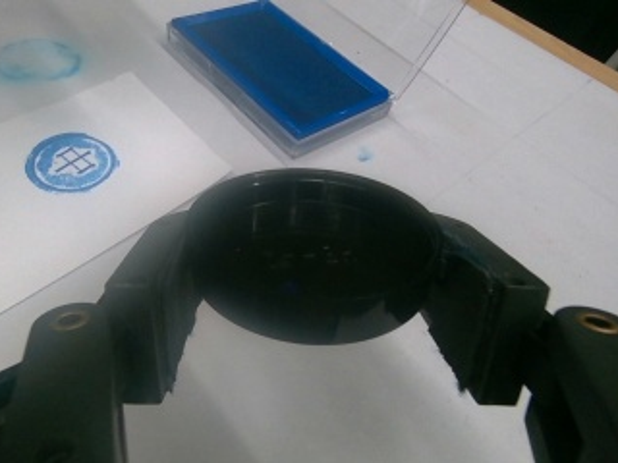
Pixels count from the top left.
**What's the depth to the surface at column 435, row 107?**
~0.309 metres

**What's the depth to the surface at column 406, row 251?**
~0.095 metres

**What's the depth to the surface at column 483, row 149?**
~0.291 metres

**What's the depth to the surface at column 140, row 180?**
~0.208 metres

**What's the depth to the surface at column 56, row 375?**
~0.053 metres

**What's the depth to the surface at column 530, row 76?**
~0.371 metres

